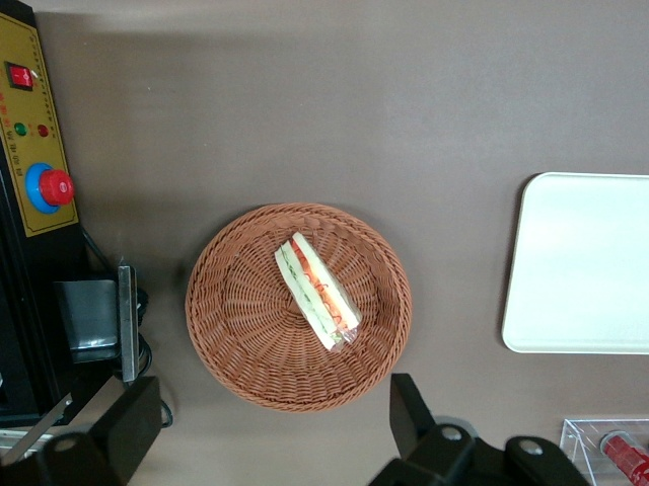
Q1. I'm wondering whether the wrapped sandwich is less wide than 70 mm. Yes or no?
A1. Yes.

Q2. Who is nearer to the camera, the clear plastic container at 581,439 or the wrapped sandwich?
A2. The wrapped sandwich.

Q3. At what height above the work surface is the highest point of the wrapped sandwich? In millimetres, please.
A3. 136 mm.

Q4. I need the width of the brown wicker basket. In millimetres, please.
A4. 291 mm.

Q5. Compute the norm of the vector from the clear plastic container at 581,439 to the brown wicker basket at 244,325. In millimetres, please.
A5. 573 mm.

